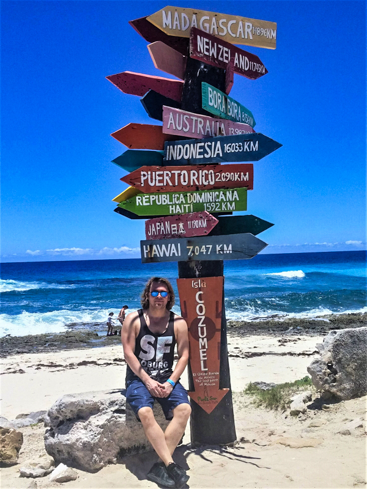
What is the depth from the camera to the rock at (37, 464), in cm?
365.4
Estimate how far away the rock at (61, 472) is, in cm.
347.1
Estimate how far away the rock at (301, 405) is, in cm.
514.8
